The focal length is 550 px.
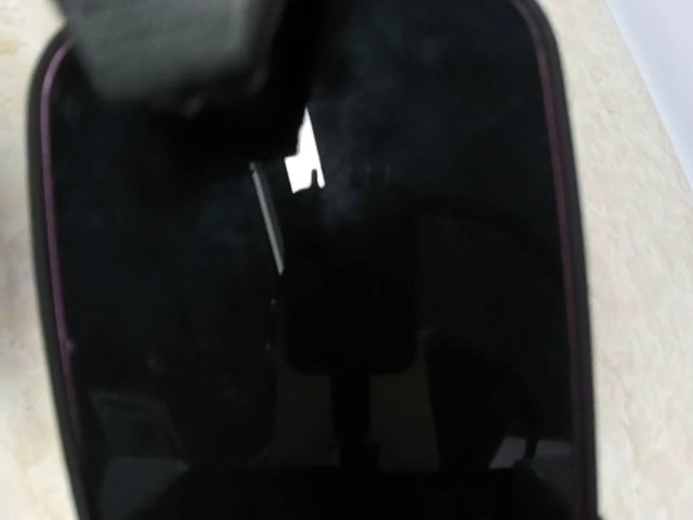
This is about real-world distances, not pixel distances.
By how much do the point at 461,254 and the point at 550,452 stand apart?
3.1 cm

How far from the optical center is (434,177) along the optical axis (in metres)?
0.075

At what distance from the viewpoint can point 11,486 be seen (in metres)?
0.180

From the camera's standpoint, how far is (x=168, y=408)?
0.242 ft

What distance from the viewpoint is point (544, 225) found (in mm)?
73

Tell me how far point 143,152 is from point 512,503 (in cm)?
7.2

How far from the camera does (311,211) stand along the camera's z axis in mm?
76

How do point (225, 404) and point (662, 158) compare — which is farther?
point (662, 158)

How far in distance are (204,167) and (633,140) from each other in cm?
48.9

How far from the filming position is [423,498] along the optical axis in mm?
74

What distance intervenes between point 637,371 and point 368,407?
35.1cm

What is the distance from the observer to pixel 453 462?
74 millimetres

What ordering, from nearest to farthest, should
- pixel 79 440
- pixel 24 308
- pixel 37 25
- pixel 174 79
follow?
pixel 174 79 < pixel 79 440 < pixel 24 308 < pixel 37 25

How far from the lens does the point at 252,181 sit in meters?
0.075

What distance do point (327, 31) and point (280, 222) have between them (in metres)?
0.028

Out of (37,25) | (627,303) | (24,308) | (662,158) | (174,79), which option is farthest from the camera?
(662,158)

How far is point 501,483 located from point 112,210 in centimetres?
6.7

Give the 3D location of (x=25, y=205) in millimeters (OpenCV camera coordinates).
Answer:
(-137, -24, 219)

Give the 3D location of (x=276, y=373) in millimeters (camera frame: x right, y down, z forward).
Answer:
(-9, 16, 75)

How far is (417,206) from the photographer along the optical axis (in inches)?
2.97

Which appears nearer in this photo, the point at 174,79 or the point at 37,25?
the point at 174,79

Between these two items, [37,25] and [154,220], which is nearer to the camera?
[154,220]

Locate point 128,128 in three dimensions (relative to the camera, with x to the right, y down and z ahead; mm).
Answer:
(-30, -18, 73)
